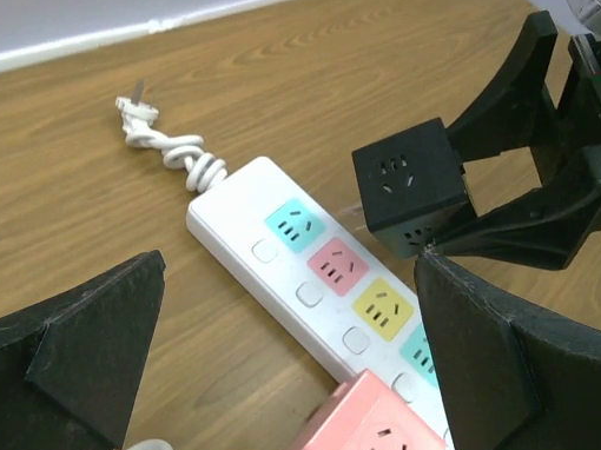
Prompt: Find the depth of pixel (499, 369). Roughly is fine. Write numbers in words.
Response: Nine centimetres.

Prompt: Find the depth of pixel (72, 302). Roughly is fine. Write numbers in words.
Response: Ten centimetres.

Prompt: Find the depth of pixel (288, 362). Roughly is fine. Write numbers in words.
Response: Thirty-one centimetres.

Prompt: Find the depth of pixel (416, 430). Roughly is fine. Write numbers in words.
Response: Twenty-five centimetres.

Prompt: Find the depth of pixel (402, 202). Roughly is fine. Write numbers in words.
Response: Twenty-six centimetres.

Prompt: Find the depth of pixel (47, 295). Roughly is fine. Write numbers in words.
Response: Twenty-nine centimetres.

